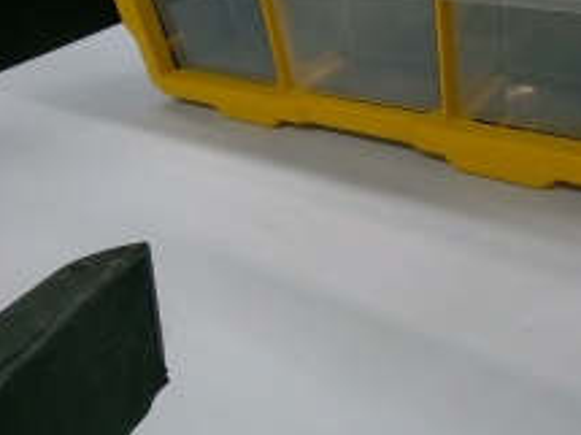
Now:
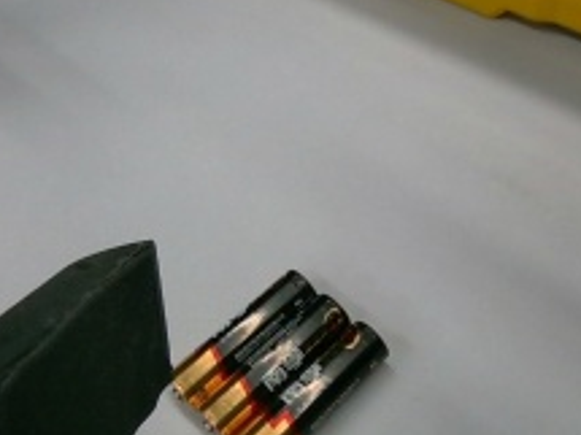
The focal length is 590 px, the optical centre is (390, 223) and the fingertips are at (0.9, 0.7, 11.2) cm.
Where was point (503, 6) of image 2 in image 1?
[277, 117]
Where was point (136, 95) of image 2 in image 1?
[7, 215]
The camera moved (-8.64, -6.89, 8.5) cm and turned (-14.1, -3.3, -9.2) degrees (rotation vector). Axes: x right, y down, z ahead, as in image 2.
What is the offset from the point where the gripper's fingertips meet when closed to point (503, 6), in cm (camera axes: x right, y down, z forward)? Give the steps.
Match in image 1: (277, 117)
Lens distortion: small
Without the rotation = (277, 117) rotated by (14.1, 3.3, 9.2) degrees = (336, -57)
Parallax in x = 336 - 503 = -167 px
Pixels from centre = 336 - 390 = -54 px
Depth = (focal length * move right - pixels from centre * move ahead) / parallax = (590 * (-8.64) - (-54) * 8.5) / (-167) = (-5097.6 - (-459)) / (-167) = -4638.6 / (-167) = 27.8 cm
Right of the camera = (x - centre x) * depth / focal length = (503 - 390) * 27.8 / 590 = 5.3 cm
Down from the camera = (y - centre y) * depth / focal length = (6 - 223) * 27.8 / 590 = -10.2 cm
From the fingertips = (right, down, depth) - fingertips = (5.3, -10.2, 27.8) - (0.9, 0.7, 11.2) = (4.4, -10.9, 16.6) cm
Between the fingers? no
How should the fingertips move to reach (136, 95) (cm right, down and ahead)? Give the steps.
Match in image 1: (7, 215)
Lens distortion: small
Without the rotation = (7, 215) rotated by (14.1, 3.3, 9.2) degrees = (55, 9)
Parallax in y = 9 - 95 = -86 px
Pixels from centre = 9 - 223 = -214 px
Depth = (focal length * move down - pixels from centre * move ahead) / parallax = (590 * (-6.89) - (-214) * 8.5) / (-86) = (-4065.1 - (-1819)) / (-86) = -2246.1 / (-86) = 26.1 cm
Right of the camera = (x - centre x) * depth / focal length = (136 - 390) * 26.1 / 590 = -11.2 cm
Down from the camera = (y - centre y) * depth / focal length = (95 - 223) * 26.1 / 590 = -5.7 cm
From the fingertips = (right, down, depth) - fingertips = (-11.2, -5.7, 26.1) - (0.9, 0.7, 11.2) = (-12.1, -6.4, 14.9) cm
Between the fingers? no
